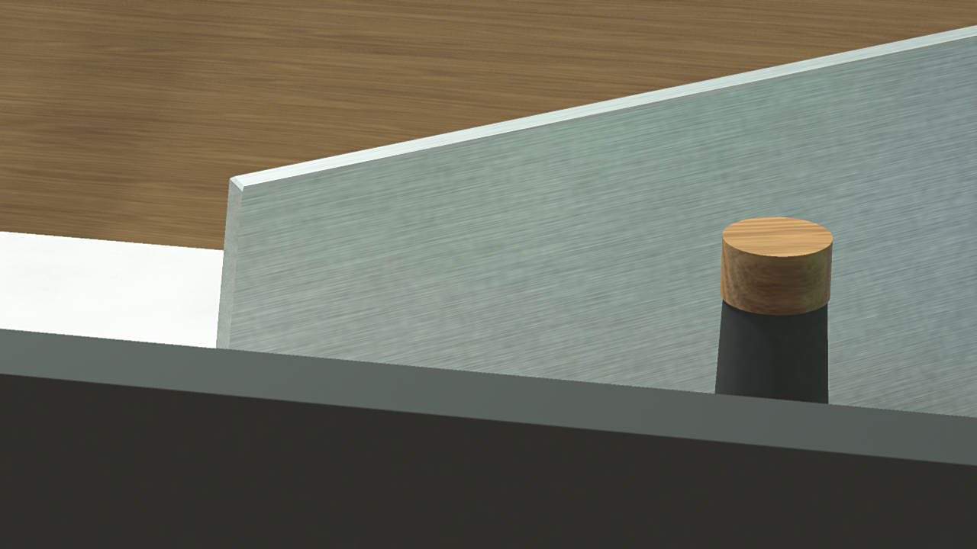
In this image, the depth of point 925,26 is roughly 165.3 in.
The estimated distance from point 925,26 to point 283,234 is 127.4 in.
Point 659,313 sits 44.7 in from the camera.
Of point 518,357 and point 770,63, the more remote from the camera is point 770,63.
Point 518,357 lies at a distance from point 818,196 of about 4.7 in.
